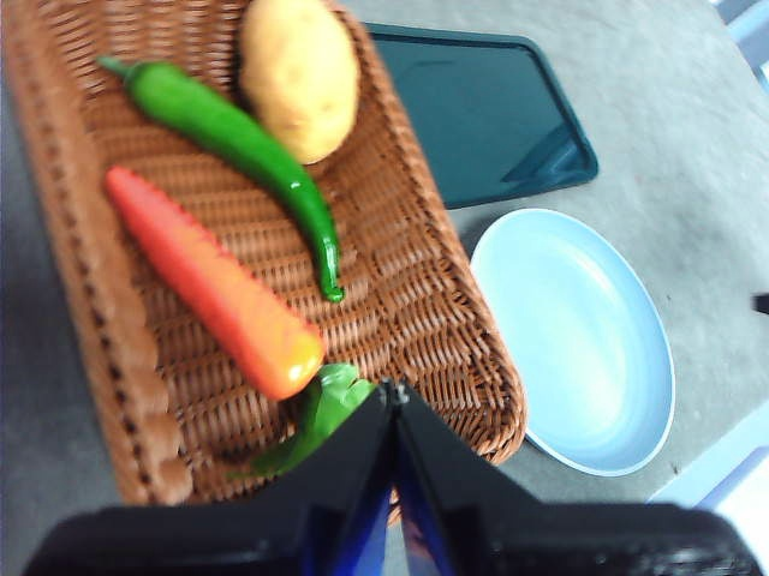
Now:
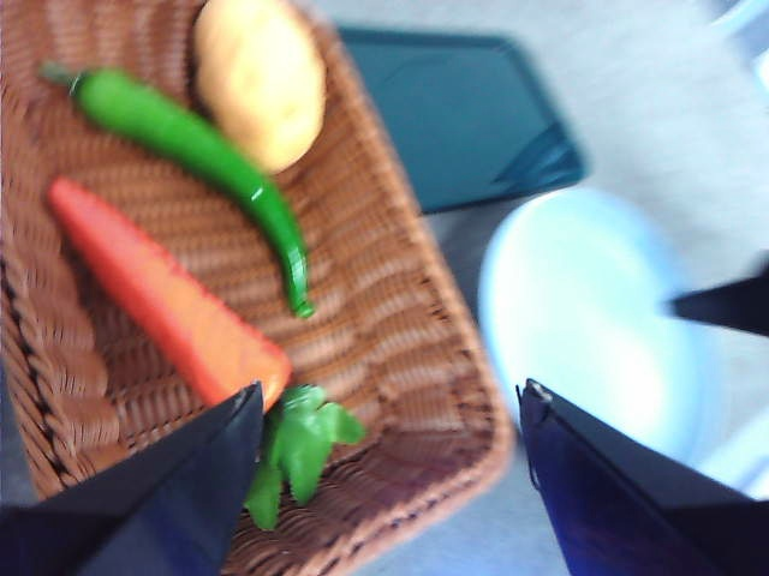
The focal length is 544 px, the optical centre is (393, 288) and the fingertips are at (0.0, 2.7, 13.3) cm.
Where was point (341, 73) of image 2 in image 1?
[375, 71]
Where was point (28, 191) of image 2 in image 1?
[87, 175]
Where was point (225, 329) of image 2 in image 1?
[269, 309]
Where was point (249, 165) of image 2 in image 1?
[287, 156]
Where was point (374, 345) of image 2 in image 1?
[397, 329]
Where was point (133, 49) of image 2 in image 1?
[183, 45]
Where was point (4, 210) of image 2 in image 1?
[73, 191]
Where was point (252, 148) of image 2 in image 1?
[291, 140]
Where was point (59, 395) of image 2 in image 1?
[126, 362]
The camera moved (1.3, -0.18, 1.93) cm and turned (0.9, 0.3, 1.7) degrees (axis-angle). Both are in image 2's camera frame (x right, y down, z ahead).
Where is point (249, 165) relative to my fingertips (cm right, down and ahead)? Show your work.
In image 1: (287, 156)
Lens distortion: small
With the camera's turn undone = (287, 156) rotated by (-0.9, -0.3, -1.7) degrees = (281, 168)
Disparity in x = 281 - 249 = 32 px
Pixels from centre = 281 - 393 = -112 px
Depth = (focal length × move right - pixels from centre × move ahead) / disparity = (544 × 1.3 - (-112) × 1.93) / 32 = (707.2 - (-216.16)) / 32 = 923.36 / 32 = 28.9 cm
Right of the camera = (x - centre x) × depth / focal length = (249 - 393) × 28.9 / 544 = -7.6 cm
Down from the camera = (y - centre y) × depth / focal length = (165 - 288) × 28.9 / 544 = -6.5 cm
From the fingertips = (right, down, depth) - fingertips = (-7.6, -6.5, 28.9) - (0.0, 2.7, 13.3) = (-7.6, -9.2, 15.6) cm
Between the fingers? no
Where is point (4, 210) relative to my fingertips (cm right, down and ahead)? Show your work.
In image 1: (73, 191)
Lens distortion: small
With the camera's turn undone = (73, 191) rotated by (-0.9, -0.3, -1.7) degrees = (67, 209)
Disparity in x = 67 - 4 = 63 px
Pixels from centre = 67 - 393 = -326 px
Depth = (focal length × move right - pixels from centre × move ahead) / disparity = (544 × 1.3 - (-326) × 1.93) / 63 = (707.2 - (-629.18)) / 63 = 1336.38 / 63 = 21.2 cm
Right of the camera = (x - centre x) × depth / focal length = (4 - 393) × 21.2 / 544 = -15.2 cm
Down from the camera = (y - centre y) × depth / focal length = (210 - 288) × 21.2 / 544 = -3.0 cm
From the fingertips = (right, down, depth) - fingertips = (-15.2, -3.0, 21.2) - (0.0, 2.7, 13.3) = (-15.2, -5.7, 7.9) cm
Between the fingers? no
